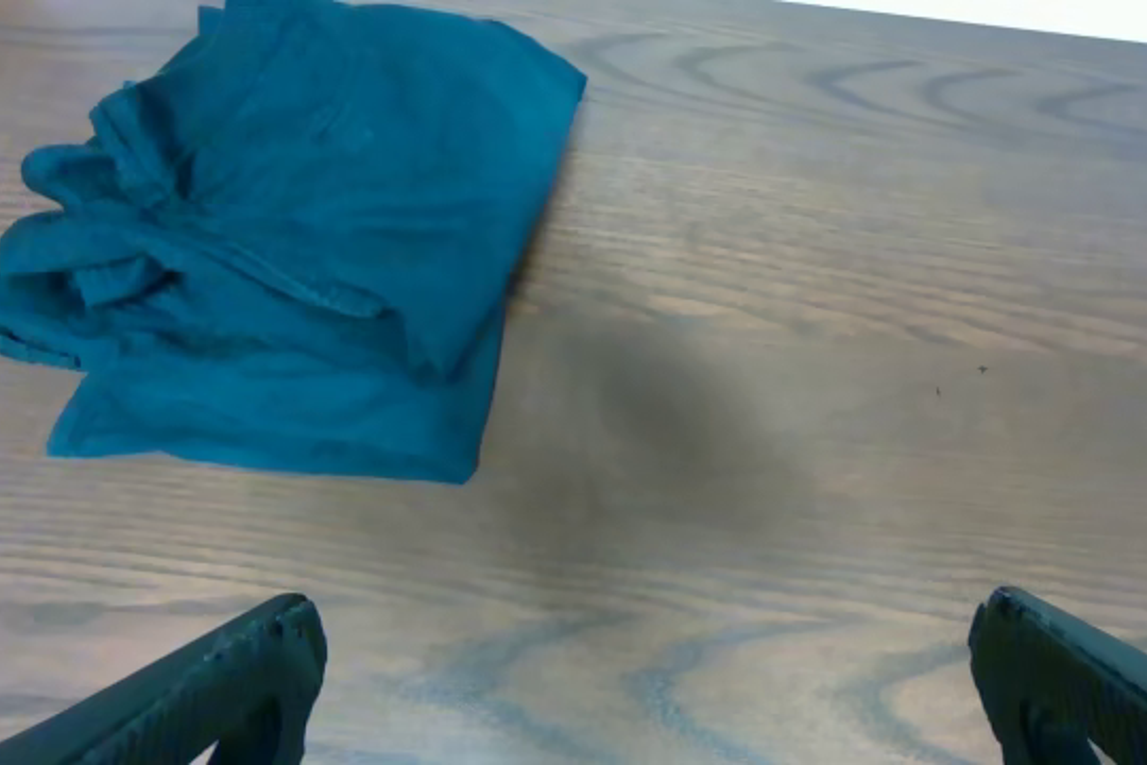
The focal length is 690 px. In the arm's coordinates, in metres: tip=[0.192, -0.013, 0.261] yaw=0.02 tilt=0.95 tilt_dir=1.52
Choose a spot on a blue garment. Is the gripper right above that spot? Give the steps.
Blue garment: pixel (349, 234)
Going straight down, the gripper lands at: (584, 717)
Gap right in the picture ~ -0.148 m
Gap up in the picture ~ 0.242 m
Picture right, in the arm's axes = (cos(yaw), sin(yaw)) = (cos(0.02), sin(0.02)) = (1.000, 0.020)
Picture up, in the arm's axes = (-sin(yaw), cos(yaw)) = (-0.020, 1.000)
Move = gap right * picture right + gap up * picture up = -0.148 * (1.000, 0.020) + 0.242 * (-0.020, 1.000) = (-0.153, 0.239) m
Target = tip + move = (0.192, -0.013) + (-0.153, 0.239) = (0.039, 0.226) m
Distance to move = sqrt((-0.153)**2 + 0.239**2) = 0.284 m
Lined up (within 0.02 m)? 0.284 >= 0.02, so no
